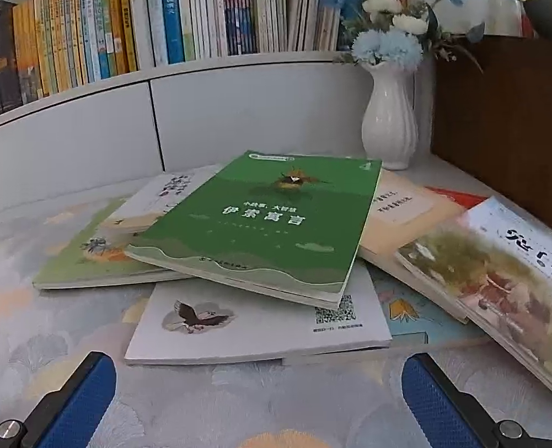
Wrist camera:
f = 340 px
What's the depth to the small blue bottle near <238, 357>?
No small blue bottle in this image.
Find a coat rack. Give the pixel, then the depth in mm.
Coat rack not found.
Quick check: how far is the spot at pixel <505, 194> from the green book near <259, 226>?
411 millimetres.
